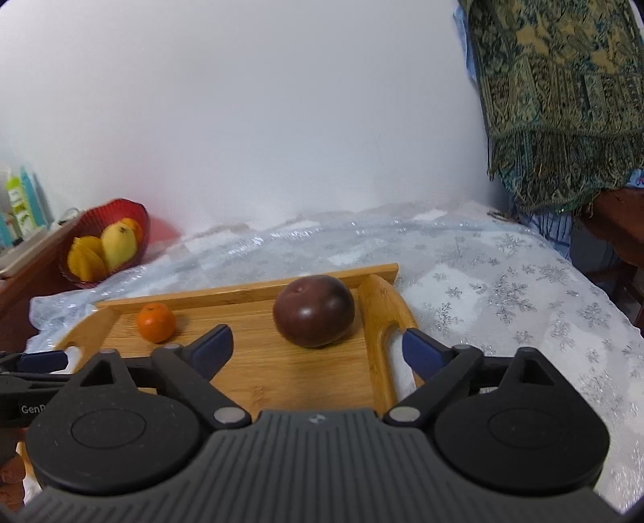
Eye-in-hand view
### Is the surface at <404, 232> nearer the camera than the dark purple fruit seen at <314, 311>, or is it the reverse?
the dark purple fruit seen at <314, 311>

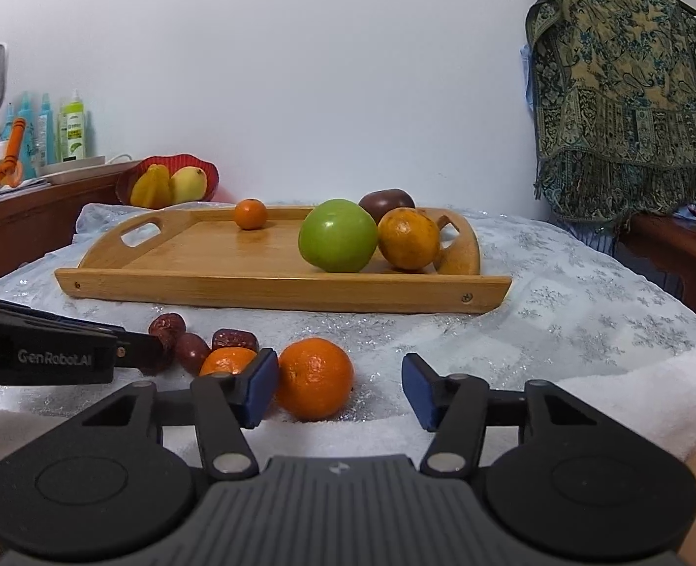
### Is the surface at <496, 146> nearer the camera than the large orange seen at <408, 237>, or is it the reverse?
the large orange seen at <408, 237>

